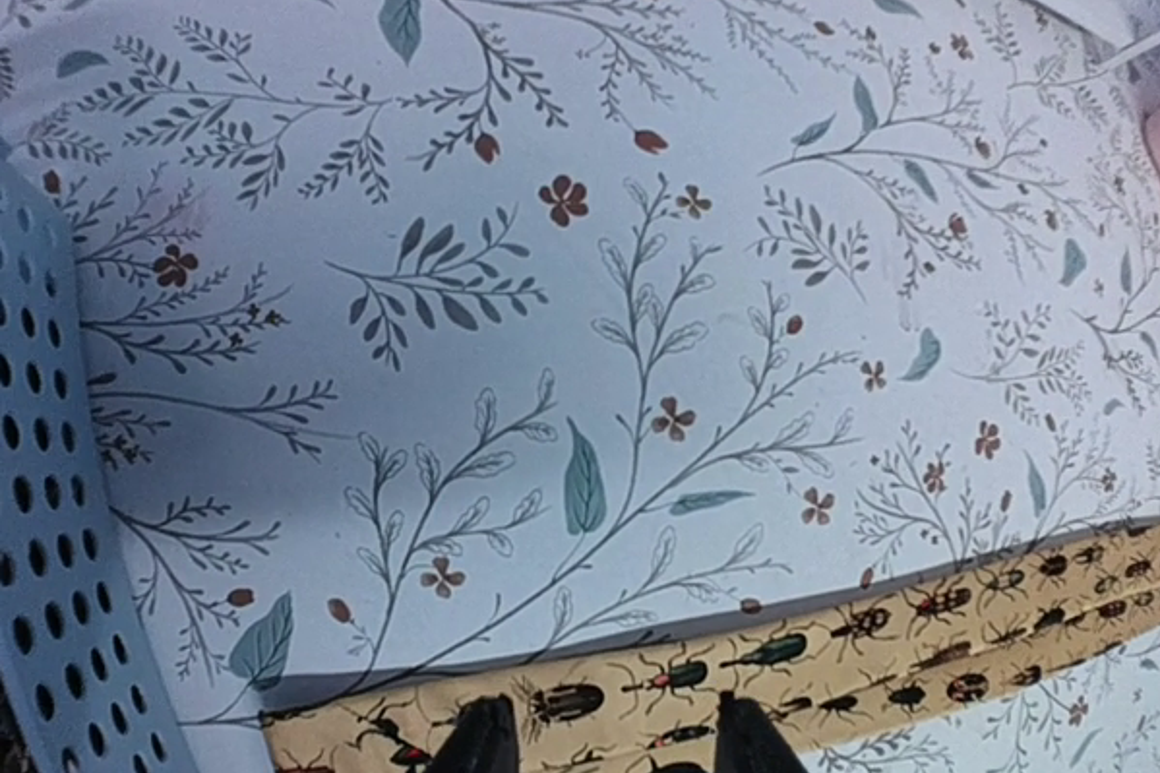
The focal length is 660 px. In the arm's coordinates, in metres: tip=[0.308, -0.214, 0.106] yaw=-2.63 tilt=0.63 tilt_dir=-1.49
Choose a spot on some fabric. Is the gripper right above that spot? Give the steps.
Fabric: pixel (252, 541)
Going straight down, the gripper lands at: (518, 602)
Gap right in the picture: about -0.081 m
Gap up in the picture: about 0.018 m
Picture right, in the arm's axes = (cos(yaw), sin(yaw)) = (cos(-2.63), sin(-2.63)) = (-0.872, -0.490)
Picture up, in the arm's axes = (-sin(yaw), cos(yaw)) = (0.490, -0.872)
Move = gap right * picture right + gap up * picture up = -0.081 * (-0.872, -0.490) + 0.018 * (0.490, -0.872) = (0.079, 0.024) m
Goal = tip + move = (0.308, -0.214) + (0.079, 0.024) = (0.387, -0.190) m
Length of the move = sqrt(0.079^2 + 0.024^2) = 0.083 m
Lined up (within 0.02 m)? 0.083 >= 0.02, so no
